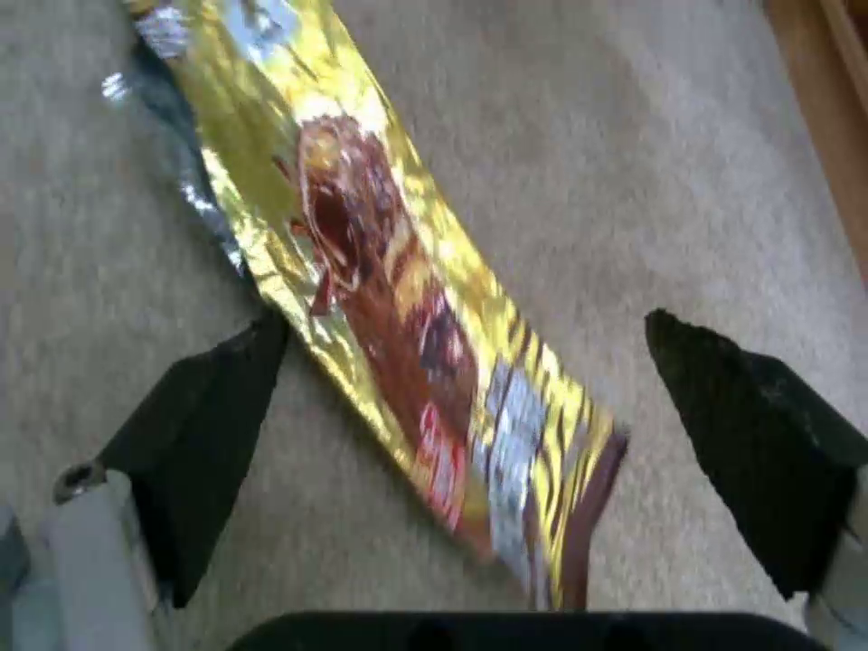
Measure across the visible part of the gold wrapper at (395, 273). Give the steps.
Actual size ≈ 7.1 cm
Edge pixels: (303, 338), (462, 228)
Size in pixels = √((462 − 303)² + (338 − 228)²) = 193 px
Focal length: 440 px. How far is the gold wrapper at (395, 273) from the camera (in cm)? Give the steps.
Depth = focal length × actual size ÷ size in pixels = 440 × 7.1 ÷ 193 = 16.2 cm
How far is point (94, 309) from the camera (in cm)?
11.3
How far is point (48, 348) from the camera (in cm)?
10.5
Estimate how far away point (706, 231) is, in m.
0.310
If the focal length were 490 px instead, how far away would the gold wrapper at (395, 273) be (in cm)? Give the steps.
Depth = focal length × actual size ÷ size in pixels = 490 × 7.1 ÷ 193 = 18.0 cm
